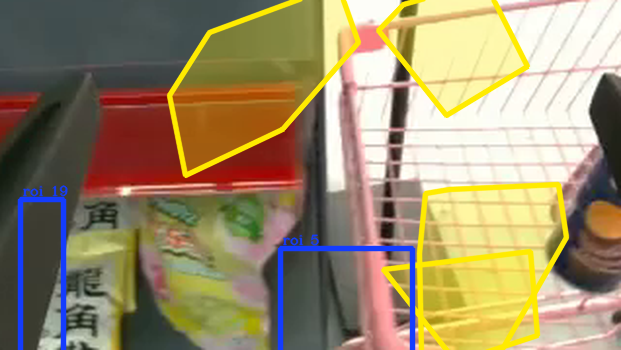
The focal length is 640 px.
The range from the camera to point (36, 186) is four inches.
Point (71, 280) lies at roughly twenty-three inches from the camera.
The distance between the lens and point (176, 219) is nineteen inches.
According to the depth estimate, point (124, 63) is eight inches from the camera.
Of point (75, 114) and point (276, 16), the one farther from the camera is point (276, 16).
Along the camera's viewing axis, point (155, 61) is eight inches out.
